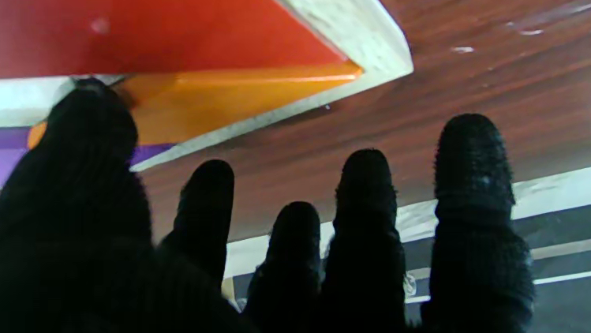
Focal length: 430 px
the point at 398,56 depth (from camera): 11.4 centimeters
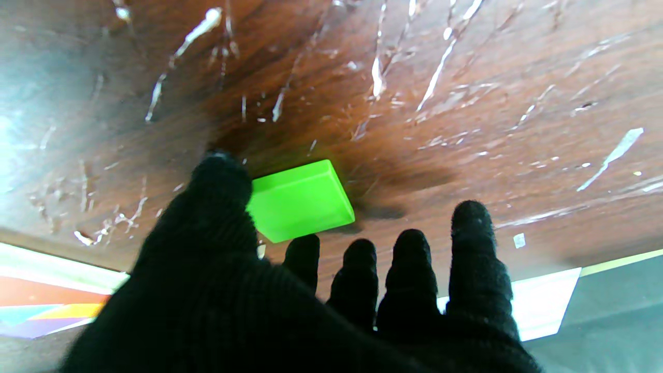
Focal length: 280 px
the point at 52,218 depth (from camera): 12.8 centimeters
